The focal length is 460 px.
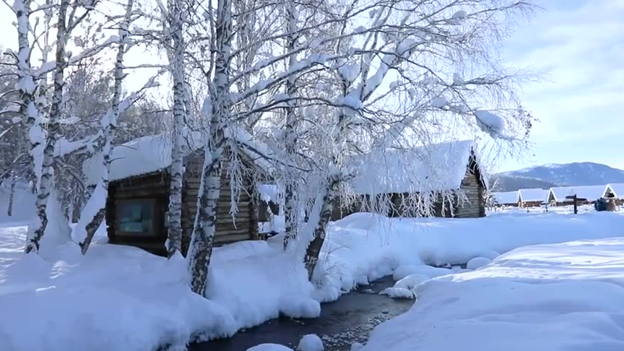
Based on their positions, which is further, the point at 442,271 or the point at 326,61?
the point at 442,271

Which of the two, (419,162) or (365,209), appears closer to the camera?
(419,162)

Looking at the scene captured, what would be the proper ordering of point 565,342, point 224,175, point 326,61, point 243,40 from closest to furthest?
point 565,342 < point 326,61 < point 243,40 < point 224,175

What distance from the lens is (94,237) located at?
54.7 feet

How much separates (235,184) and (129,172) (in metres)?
6.10

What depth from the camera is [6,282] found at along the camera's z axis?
896cm

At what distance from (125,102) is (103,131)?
1.36 meters

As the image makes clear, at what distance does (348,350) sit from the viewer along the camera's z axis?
765 cm

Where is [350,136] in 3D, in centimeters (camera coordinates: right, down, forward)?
(79, -78, 925)

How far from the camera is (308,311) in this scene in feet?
33.5

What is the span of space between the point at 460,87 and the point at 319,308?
5702 millimetres

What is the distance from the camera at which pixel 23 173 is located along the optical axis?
1115 inches

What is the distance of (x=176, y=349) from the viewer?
7727mm

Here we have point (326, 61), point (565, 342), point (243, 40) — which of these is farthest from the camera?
point (243, 40)

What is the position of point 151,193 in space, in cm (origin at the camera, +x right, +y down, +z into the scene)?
(-475, 54, 1360)

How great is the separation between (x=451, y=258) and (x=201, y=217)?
12.5 metres

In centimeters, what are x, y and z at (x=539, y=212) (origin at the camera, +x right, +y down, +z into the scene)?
(1431, 234, 2864)

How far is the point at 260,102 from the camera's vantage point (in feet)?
33.0

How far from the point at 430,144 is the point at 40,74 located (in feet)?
29.0

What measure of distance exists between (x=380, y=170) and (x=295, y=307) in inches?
150

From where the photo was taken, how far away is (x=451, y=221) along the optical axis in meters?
21.3

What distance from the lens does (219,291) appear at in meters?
9.50

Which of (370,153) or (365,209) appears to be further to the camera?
(365,209)
